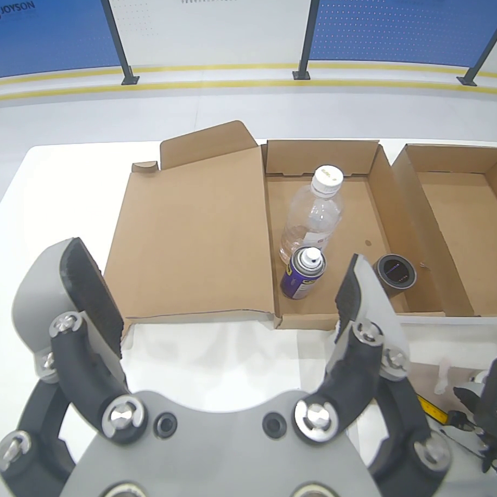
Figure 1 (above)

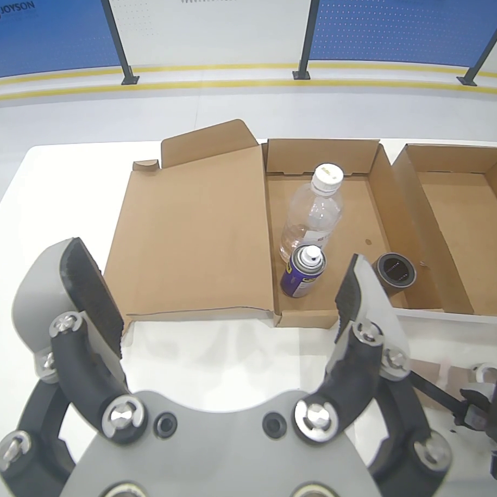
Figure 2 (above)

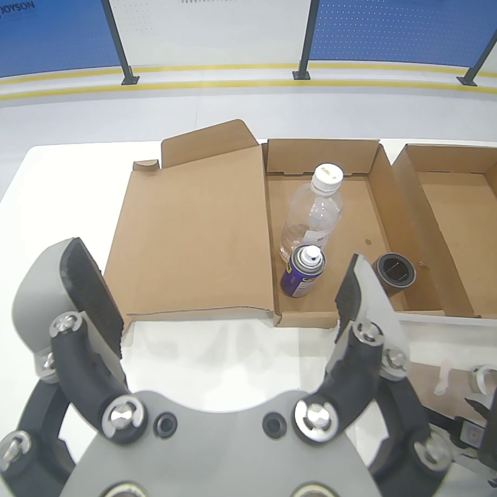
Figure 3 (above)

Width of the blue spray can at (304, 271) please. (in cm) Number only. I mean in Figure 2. 4.0
